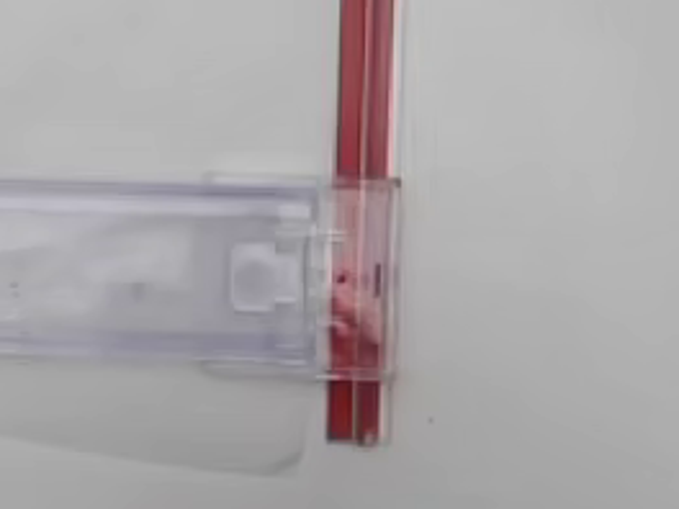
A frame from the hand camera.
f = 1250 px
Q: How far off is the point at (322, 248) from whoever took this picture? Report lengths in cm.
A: 24 centimeters
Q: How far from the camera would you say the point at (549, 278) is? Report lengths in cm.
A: 25 centimeters
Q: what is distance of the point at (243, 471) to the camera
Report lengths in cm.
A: 25 centimeters
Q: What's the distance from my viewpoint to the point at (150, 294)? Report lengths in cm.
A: 24 centimeters
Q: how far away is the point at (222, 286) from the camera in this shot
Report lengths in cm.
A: 24 centimeters
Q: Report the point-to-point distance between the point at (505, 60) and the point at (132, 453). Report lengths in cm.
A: 10 centimeters
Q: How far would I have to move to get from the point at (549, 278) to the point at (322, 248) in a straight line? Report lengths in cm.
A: 4 centimeters
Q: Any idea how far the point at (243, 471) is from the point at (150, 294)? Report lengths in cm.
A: 4 centimeters
